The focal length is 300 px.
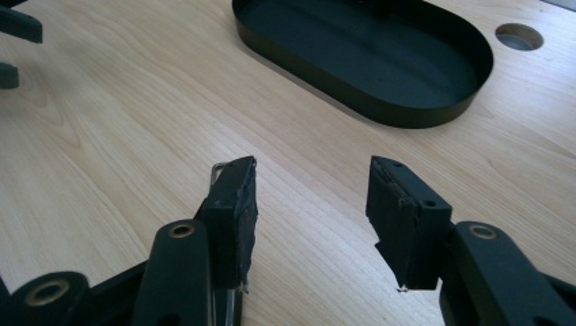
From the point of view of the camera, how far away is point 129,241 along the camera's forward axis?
0.232m

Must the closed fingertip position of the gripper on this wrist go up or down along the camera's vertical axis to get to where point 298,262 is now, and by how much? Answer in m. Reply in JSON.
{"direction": "down", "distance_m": 0.068}

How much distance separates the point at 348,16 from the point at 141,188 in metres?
0.305

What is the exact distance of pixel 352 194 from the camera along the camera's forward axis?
245mm

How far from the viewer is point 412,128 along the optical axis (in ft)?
0.899

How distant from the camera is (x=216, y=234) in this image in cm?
7.3

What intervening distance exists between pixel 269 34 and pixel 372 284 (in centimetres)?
29.1

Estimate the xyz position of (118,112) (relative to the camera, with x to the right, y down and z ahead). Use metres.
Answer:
(-0.173, -0.052, 0.302)

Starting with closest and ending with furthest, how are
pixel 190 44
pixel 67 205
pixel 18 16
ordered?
pixel 67 205 → pixel 18 16 → pixel 190 44

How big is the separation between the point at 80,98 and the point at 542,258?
44.2 centimetres

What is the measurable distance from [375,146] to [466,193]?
0.083 meters

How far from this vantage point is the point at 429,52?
32.4 centimetres

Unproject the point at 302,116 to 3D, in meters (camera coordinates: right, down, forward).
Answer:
(0.014, -0.045, 0.288)

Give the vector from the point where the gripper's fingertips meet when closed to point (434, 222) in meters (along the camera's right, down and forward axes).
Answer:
(0.027, 0.008, -0.041)

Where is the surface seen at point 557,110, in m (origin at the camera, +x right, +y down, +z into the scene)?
(0.258, -0.050, 0.280)

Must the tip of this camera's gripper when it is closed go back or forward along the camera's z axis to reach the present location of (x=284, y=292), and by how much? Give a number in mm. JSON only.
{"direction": "forward", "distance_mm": 96}

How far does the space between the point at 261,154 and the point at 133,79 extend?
0.584ft

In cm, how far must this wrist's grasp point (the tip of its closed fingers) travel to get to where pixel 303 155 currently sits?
15.4

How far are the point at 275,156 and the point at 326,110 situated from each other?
72 mm

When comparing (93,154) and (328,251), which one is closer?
(328,251)

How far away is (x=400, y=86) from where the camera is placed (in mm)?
301

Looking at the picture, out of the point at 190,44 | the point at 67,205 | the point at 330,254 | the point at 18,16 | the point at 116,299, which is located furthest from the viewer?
the point at 190,44

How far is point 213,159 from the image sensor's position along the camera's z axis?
0.876ft

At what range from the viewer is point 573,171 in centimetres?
24.8

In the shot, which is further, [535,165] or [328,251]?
[535,165]

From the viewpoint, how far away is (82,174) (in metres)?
0.265

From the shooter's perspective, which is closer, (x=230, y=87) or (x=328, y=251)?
(x=328, y=251)
